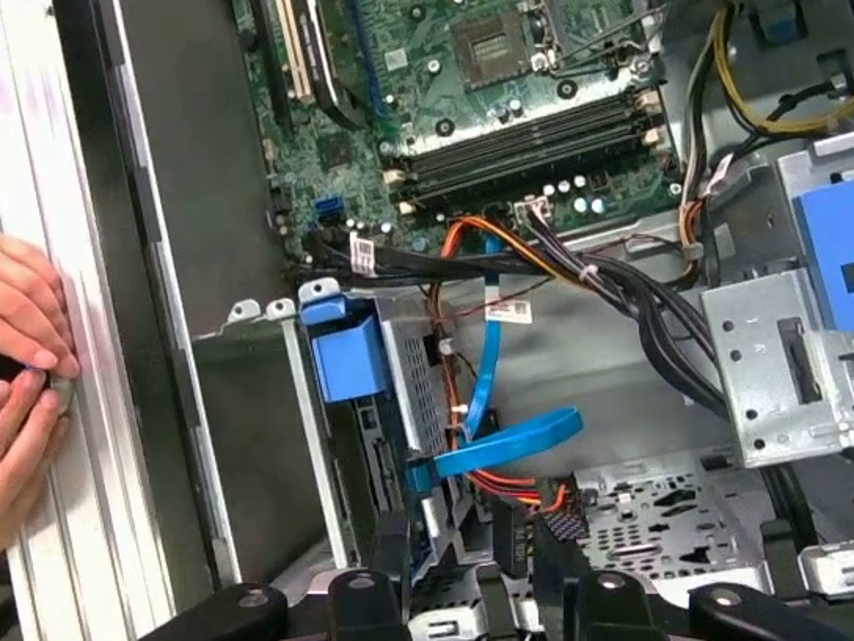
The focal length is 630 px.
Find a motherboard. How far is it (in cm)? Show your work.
Position in the image: (471, 74)
Edges: (253, 96), (649, 48)
Size in the image = √((649 - 253)² + (96 - 48)²) = 399 px
Actual size ≈ 24.8 cm
Depth = focal length × actual size / size in the image = 630 × 24.8 / 399 = 39.2 cm
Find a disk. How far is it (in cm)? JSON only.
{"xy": [366, 464], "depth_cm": 24.6}
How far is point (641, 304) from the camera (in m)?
0.282
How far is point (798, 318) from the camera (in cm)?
20.3
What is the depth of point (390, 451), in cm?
24.9
